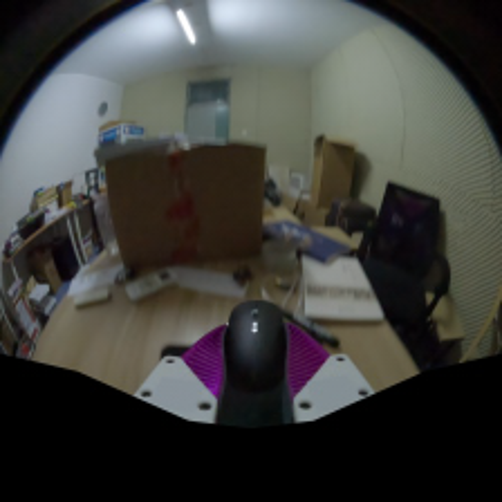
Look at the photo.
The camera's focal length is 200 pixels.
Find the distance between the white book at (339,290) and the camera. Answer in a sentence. In camera coordinates, the white book at (339,290) has a depth of 402 mm.
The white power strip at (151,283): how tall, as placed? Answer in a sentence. As it sits, the white power strip at (151,283) is 19 mm tall.
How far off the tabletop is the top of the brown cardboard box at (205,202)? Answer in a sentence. The top of the brown cardboard box at (205,202) is 296 mm above the tabletop.
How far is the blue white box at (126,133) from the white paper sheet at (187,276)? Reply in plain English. Straight-line distance, the blue white box at (126,133) to the white paper sheet at (187,276): 3391 mm.
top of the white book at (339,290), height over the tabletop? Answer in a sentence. Measured up from the tabletop, the highest point of the white book at (339,290) is at 18 mm.
